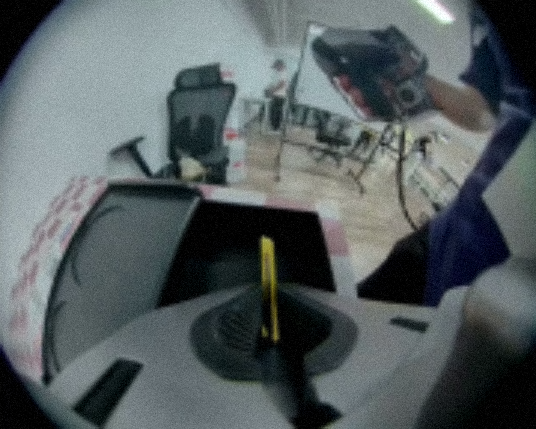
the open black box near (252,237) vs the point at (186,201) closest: the point at (186,201)
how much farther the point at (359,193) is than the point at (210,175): 34.3 inches
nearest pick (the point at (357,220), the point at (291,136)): the point at (357,220)
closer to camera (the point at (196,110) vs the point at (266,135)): the point at (196,110)
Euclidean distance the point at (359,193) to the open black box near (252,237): 76.5 inches
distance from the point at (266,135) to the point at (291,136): 20.1 inches
